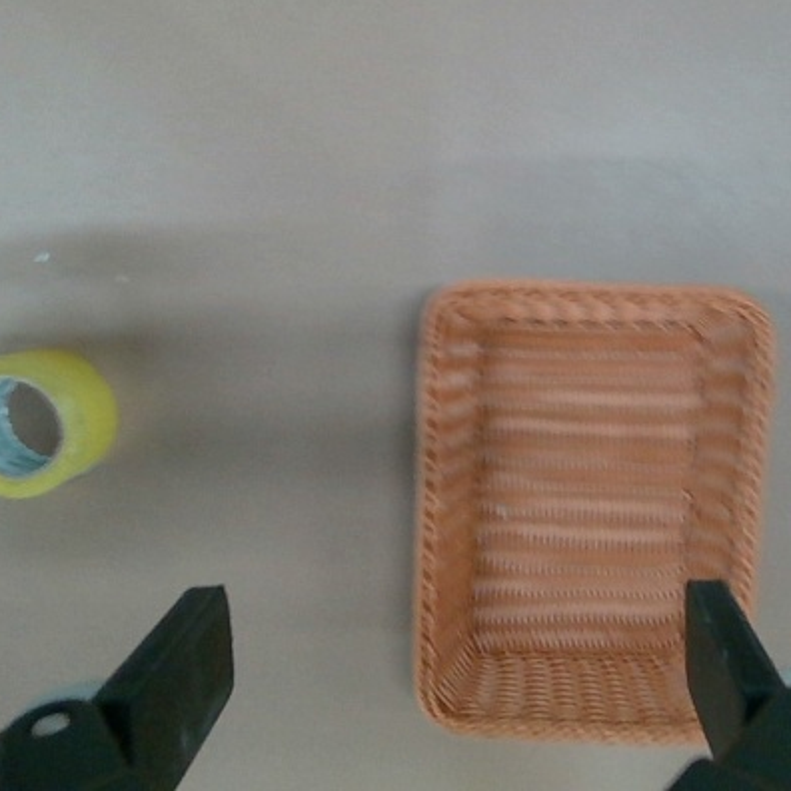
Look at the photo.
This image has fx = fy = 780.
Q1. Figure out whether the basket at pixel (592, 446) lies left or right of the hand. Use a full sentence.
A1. Measured against the claw, the basket at pixel (592, 446) lies right.

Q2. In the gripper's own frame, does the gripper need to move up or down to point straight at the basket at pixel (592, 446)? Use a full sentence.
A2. To aim directly at the basket at pixel (592, 446), the end effector must shift, in its own frame, down.

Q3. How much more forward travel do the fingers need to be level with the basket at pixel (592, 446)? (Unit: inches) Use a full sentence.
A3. Counting only the direction the gripper points, the basket at pixel (592, 446) is ahead of the jaw tips by 16.7 inches.

